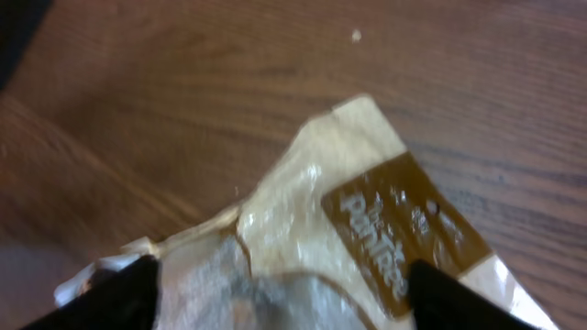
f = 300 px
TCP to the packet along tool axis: 4.6 cm
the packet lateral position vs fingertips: right: 0.2 cm
